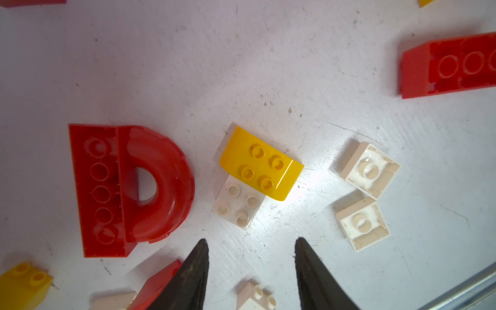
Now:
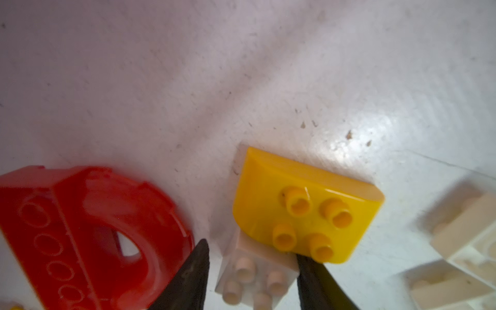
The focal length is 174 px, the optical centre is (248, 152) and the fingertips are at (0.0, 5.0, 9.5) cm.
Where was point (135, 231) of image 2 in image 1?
[157, 169]
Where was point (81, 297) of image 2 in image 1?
[110, 220]
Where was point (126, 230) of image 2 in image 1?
[152, 167]
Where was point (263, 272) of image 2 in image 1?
[244, 190]
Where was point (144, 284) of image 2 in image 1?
[157, 212]
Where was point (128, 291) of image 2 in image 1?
[142, 221]
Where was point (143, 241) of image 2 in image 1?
[162, 175]
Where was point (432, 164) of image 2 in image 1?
[335, 128]
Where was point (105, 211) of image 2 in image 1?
[139, 153]
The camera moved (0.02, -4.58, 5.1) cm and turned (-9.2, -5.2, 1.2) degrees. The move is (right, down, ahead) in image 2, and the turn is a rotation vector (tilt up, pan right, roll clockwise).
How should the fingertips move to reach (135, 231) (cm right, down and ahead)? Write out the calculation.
Match in image 1: (157, 169)
Lens distortion: small
With the camera's turn undone = (157, 169) rotated by (9.2, 5.2, -1.2) degrees = (177, 143)
Shift in y = 143 - 231 = -88 px
Pixels from centre = 143 - 152 = -9 px
Depth = (focal length * move down - pixels from centre * move ahead) / shift = (174 * (-4.58) - (-9) * 5.1) / (-88) = (-796.92 - (-45.9)) / (-88) = -751.02 / (-88) = 8.5 cm
Right of the camera ≈ -5.6 cm
Down from the camera ≈ 3.7 cm
Offset = (right, down, depth) - fingertips = (-5.6, 3.7, 8.5) - (0.0, 5.0, 9.5) = (-5.6, -1.3, -1.0) cm
Would closing now pinch that exact spot? no
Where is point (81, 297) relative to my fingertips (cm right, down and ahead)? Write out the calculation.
Match in image 1: (110, 220)
Lens distortion: small
With the camera's turn undone = (110, 220) rotated by (9.2, 5.2, -1.2) degrees = (141, 189)
Shift in y = 189 - 297 = -108 px
Pixels from centre = 189 - 152 = 37 px
Depth = (focal length * move down - pixels from centre * move ahead) / shift = (174 * (-4.58) - 37 * 5.1) / (-108) = (-796.92 - 188.7) / (-108) = -985.62 / (-108) = 9.1 cm
Right of the camera ≈ -8.8 cm
Down from the camera ≈ 7.2 cm
Offset = (right, down, depth) - fingertips = (-8.8, 7.2, 9.1) - (0.0, 5.0, 9.5) = (-8.8, 2.2, -0.4) cm
Would closing now pinch that exact spot? no
